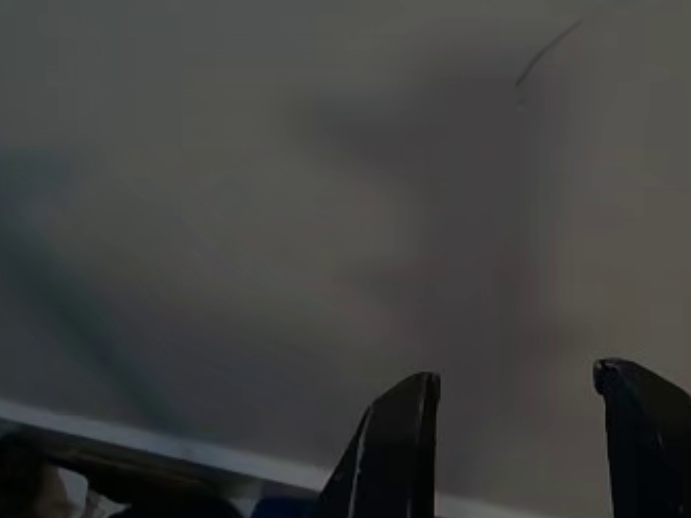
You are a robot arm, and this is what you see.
Compared with pixel (92,55), pixel (468,358) is farther from the lens by 11.8 cm.
Compared with pixel (406,456), pixel (163,339) is farther from the lens by 44.7 cm.
Compared with pixel (339,26), pixel (487,508) is farther from the lens by 35.8 cm.
Relative to the camera, pixel (78,143) sits at a depth of 39.2 cm.
